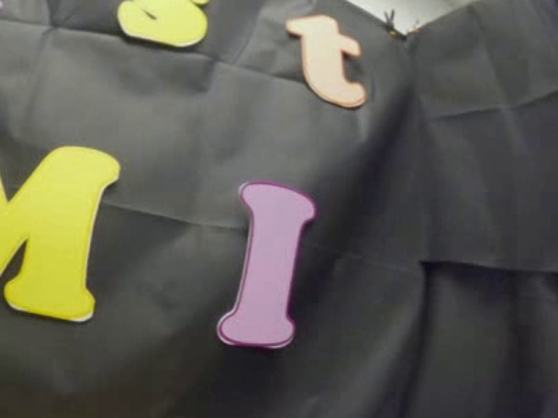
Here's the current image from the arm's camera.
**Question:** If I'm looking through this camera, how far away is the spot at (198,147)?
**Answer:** The depth is 0.832 meters.

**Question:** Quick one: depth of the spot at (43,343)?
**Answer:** It's 0.636 meters away.

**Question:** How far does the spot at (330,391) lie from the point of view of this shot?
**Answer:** Maybe 0.877 meters.

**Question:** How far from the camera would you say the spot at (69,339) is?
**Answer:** Looks like 0.655 meters.

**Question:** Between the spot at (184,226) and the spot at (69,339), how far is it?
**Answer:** Around 0.295 meters, point to point.

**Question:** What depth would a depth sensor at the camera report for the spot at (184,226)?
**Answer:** The camera is 0.773 meters from the spot at (184,226).

